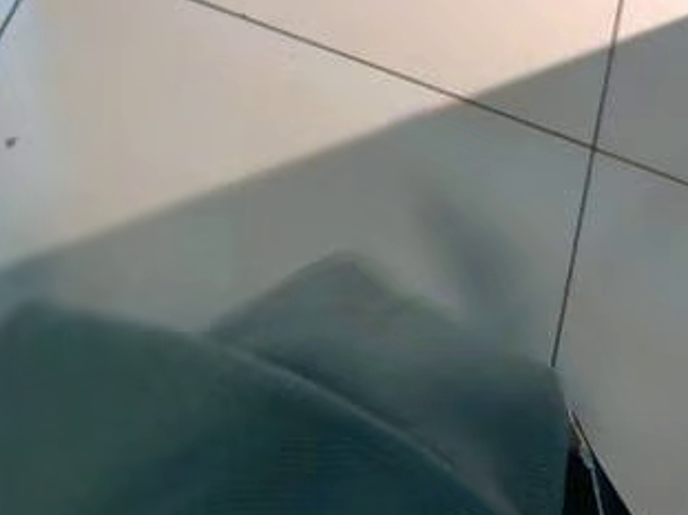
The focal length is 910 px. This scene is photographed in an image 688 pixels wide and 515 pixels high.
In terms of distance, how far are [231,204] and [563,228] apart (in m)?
0.315

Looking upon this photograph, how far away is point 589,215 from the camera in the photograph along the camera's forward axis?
87.1 centimetres

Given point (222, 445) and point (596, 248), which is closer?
point (222, 445)

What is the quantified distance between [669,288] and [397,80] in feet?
1.101

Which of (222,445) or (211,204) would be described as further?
(211,204)

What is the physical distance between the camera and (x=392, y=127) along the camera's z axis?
0.877m

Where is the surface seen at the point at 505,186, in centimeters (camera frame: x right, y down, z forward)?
(15.8, -6.9, 87.2)

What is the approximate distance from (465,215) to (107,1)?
39.3cm

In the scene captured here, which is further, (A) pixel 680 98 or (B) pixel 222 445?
(A) pixel 680 98

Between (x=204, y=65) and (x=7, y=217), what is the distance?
22.6cm

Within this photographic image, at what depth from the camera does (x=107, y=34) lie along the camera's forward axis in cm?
87.0

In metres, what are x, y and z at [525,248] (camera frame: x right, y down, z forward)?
(0.173, -0.009, 0.851)

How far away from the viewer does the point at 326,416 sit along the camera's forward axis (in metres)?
0.081

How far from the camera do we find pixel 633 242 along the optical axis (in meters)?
0.867

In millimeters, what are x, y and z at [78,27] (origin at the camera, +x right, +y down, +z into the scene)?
(-243, -213, 869)

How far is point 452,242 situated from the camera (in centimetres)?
84.5

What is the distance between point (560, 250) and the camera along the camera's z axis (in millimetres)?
855

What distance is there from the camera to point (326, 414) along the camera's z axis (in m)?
0.081

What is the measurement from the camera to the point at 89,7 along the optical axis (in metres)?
0.878
